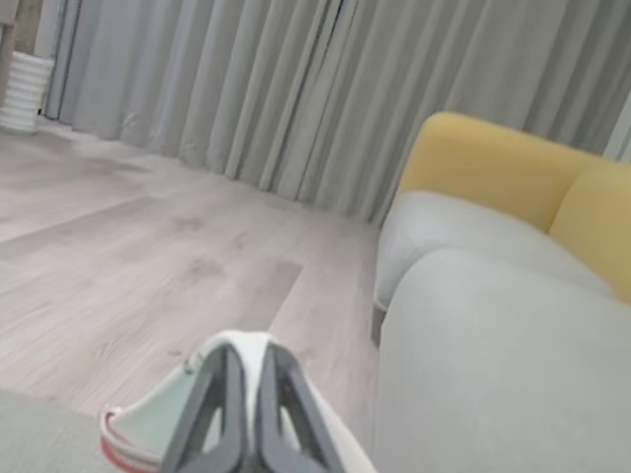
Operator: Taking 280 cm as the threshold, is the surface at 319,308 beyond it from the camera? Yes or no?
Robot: No.
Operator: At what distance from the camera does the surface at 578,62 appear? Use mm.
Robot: 3540 mm or so.
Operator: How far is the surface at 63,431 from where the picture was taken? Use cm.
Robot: I'd estimate 37.4 cm.
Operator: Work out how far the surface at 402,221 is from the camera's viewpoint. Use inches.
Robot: About 84.9 in.
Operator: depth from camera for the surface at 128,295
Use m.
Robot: Close to 1.591 m.
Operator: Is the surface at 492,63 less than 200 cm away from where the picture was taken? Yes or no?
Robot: No.
